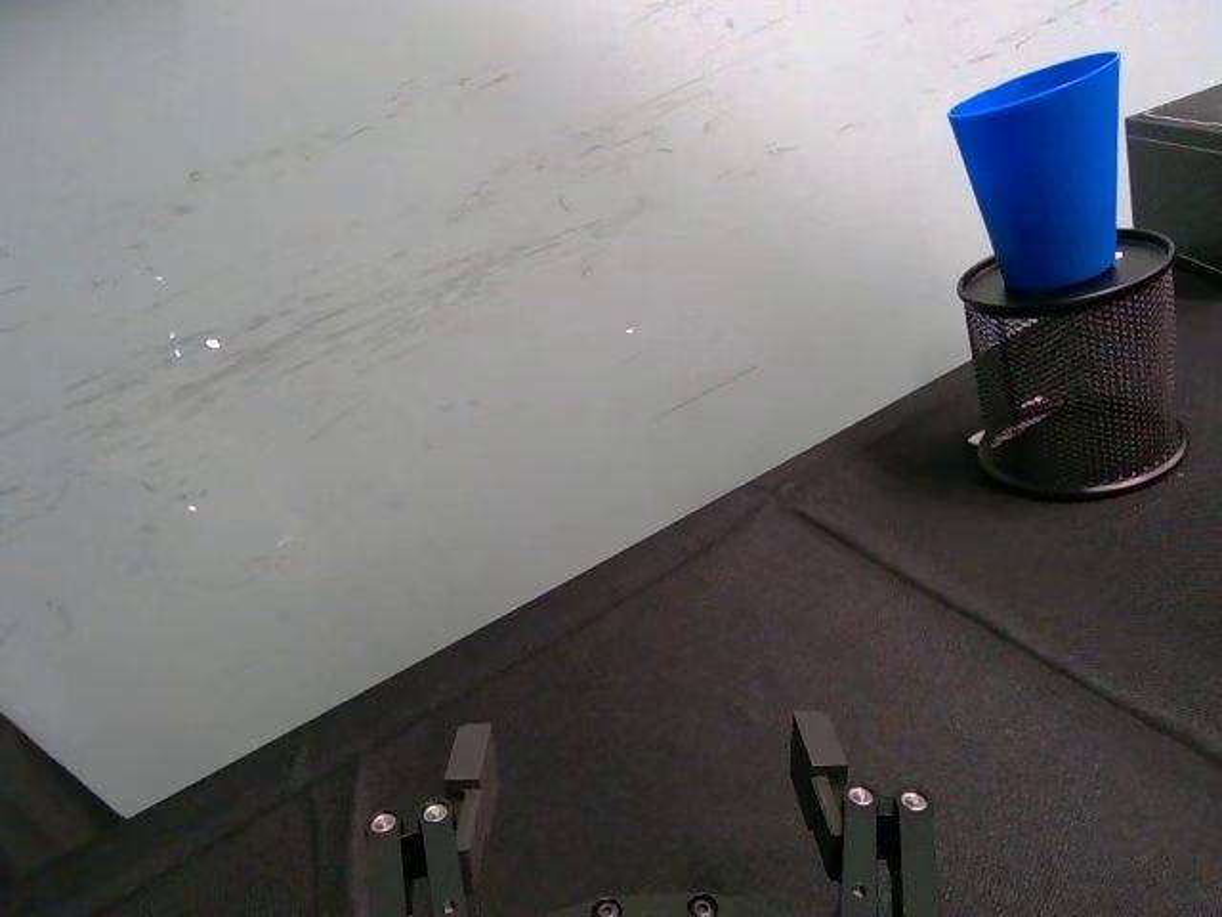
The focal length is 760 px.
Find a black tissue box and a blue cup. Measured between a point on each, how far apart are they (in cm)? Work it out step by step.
Black tissue box: at (1177, 134), depth: about 47.1 cm
Blue cup: at (1037, 134), depth: about 29.3 cm
Offset in the image plane: about 20.4 cm
Depth offset = 47.1 - 29.3 = 17.8 cm
Distance = sqrt(offset in the image plane^2 + depth offset^2) = sqrt(20.4^2 + 17.8^2) = 27.1 cm
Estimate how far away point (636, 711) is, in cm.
33.7
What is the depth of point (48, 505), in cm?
60.6
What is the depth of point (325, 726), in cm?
41.2
